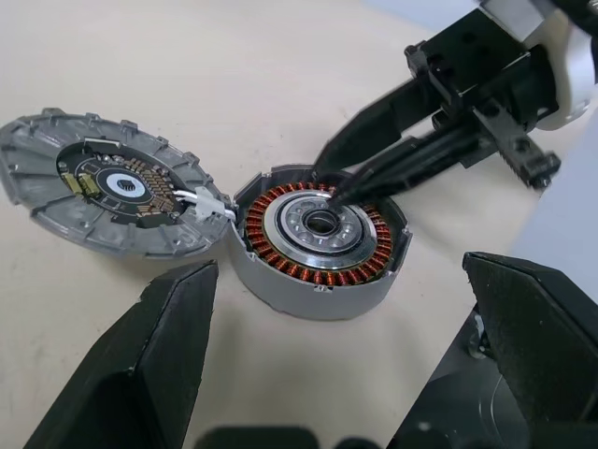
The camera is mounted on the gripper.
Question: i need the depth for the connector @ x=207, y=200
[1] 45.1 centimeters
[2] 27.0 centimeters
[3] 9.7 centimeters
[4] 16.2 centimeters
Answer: [4]

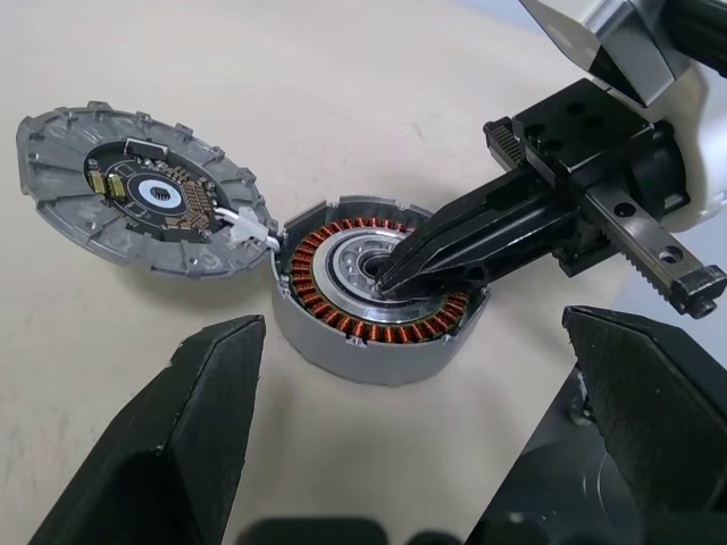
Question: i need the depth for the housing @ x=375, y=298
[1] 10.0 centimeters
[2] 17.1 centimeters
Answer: [2]

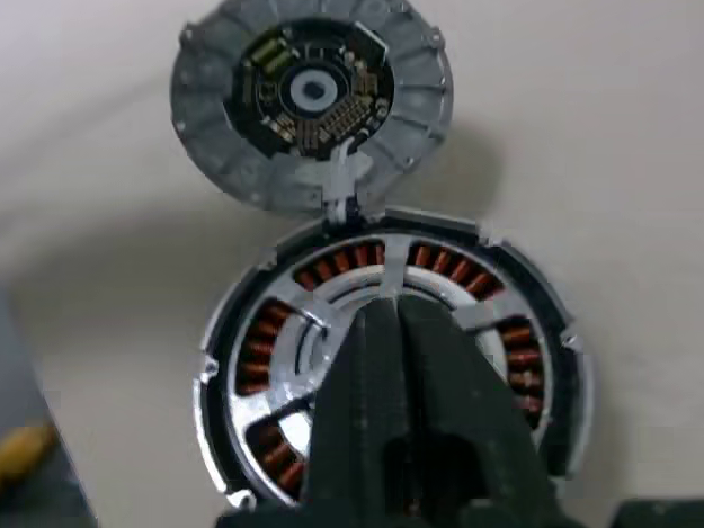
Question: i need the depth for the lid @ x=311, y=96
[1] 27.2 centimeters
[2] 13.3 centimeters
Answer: [2]

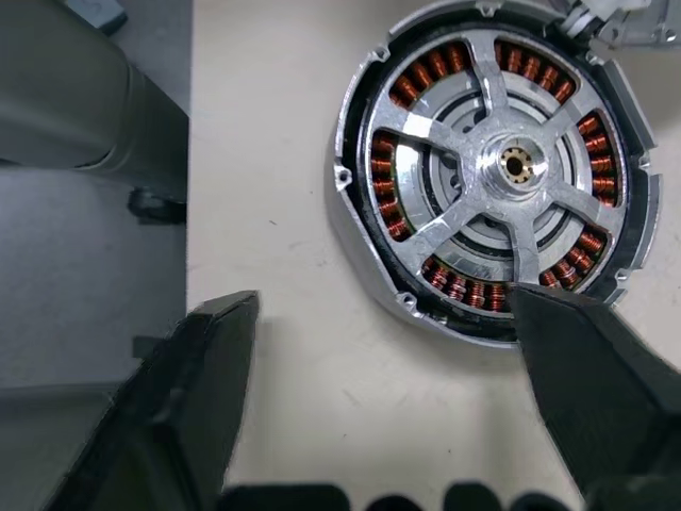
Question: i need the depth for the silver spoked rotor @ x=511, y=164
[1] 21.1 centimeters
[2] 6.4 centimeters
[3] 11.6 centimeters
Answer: [3]

